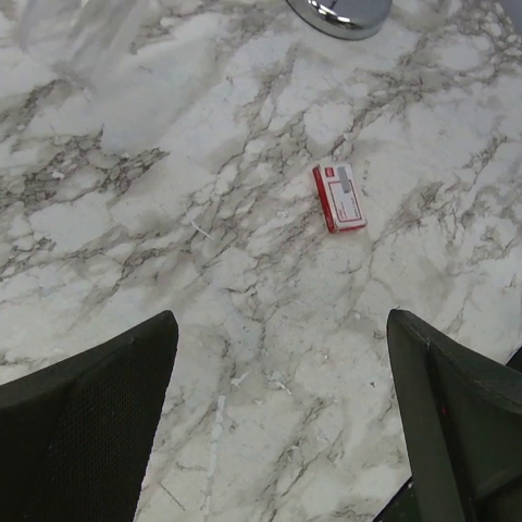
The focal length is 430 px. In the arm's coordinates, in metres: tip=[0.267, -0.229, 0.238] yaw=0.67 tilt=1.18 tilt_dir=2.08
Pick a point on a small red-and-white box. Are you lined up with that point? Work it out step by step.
Small red-and-white box: pixel (334, 178)
Where the gripper would land if it went straight down: (191, 358)
Error right in the image ≈ 0.125 m
Error up in the image ≈ 0.175 m
Image right, in the arm's axes = (cos(yaw), sin(yaw)) = (cos(0.67), sin(0.67)) = (0.784, 0.621)
Image up, in the arm's axes = (-sin(yaw), cos(yaw)) = (-0.621, 0.784)
Move = error right × image right + error up × image up = 0.125 × (0.784, 0.621) + 0.175 × (-0.621, 0.784) = (-0.011, 0.215) m
Goal = tip + move = (0.267, -0.229) + (-0.011, 0.215) = (0.256, -0.014) m
Length of the move = √((-0.011)² + 0.215²) = 0.215 m
Lined up (within 0.02 m)? 0.215 ≥ 0.02, so no
